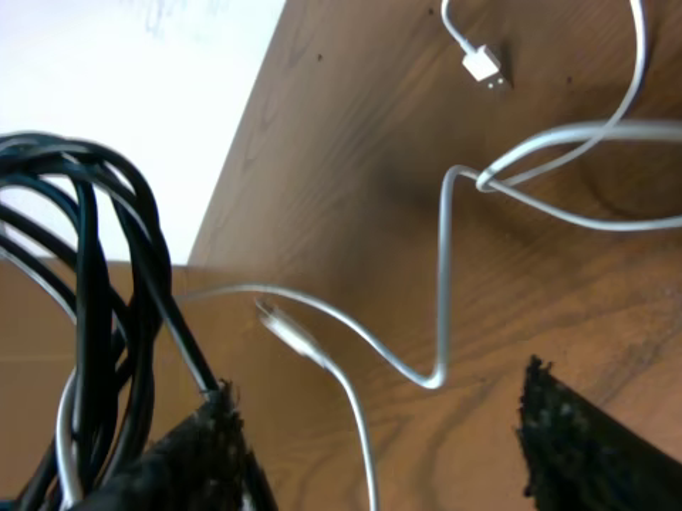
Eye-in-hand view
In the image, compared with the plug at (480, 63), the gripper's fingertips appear lower.
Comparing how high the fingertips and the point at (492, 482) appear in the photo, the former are higher.
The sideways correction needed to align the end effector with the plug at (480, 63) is 0.061 m right.
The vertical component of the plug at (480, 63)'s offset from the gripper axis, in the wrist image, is 0.062 m up.
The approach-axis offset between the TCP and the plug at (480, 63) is 0.197 m.
